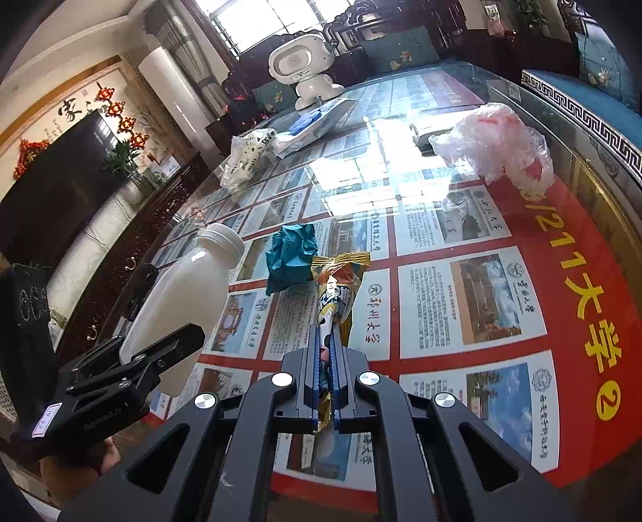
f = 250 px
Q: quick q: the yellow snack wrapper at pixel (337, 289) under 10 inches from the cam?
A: yes
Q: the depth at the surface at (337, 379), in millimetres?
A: 79 millimetres
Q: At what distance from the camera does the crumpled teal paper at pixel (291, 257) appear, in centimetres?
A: 19.7 centimetres
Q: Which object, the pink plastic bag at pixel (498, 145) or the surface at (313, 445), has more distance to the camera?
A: the pink plastic bag at pixel (498, 145)
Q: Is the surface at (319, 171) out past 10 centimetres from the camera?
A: yes
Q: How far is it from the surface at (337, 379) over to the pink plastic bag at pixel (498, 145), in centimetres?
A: 22.5 centimetres
